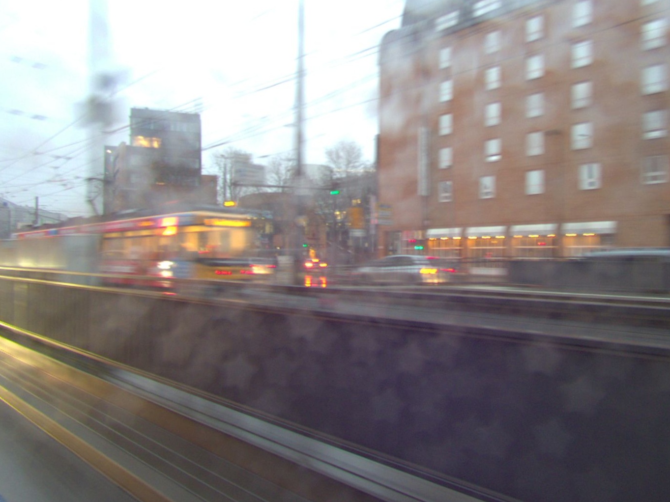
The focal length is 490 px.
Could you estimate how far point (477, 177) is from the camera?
3813 cm

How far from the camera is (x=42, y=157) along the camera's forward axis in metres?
21.6

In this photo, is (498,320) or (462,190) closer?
(498,320)

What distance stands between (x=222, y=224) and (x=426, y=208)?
88.6ft

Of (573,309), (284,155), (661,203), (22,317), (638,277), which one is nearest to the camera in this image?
(22,317)

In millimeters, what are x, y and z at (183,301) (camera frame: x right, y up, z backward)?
(-5210, -1709, -17434)

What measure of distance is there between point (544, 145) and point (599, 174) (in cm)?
449

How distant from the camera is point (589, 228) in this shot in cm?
3153

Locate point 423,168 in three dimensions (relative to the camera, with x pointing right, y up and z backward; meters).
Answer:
(7.58, 6.81, -41.10)

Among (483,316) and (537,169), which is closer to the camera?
(483,316)

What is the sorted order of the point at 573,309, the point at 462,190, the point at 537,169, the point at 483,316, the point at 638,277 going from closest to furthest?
the point at 573,309 < the point at 483,316 < the point at 638,277 < the point at 537,169 < the point at 462,190

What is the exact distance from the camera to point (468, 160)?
127 feet

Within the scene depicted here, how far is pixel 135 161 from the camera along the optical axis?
259ft

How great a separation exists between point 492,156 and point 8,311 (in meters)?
35.4

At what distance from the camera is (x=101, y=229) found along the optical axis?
23.6 metres

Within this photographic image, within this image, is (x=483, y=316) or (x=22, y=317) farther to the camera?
(x=483, y=316)

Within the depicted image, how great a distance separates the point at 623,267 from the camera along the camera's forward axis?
42.8ft

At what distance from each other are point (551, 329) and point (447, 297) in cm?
415

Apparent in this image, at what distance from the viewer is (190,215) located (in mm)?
17702

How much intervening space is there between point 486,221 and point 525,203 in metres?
3.32

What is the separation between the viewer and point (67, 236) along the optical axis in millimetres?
27168

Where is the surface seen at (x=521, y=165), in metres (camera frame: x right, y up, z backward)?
(13.85, 6.14, -35.37)

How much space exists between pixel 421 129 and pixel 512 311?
31.5 ft
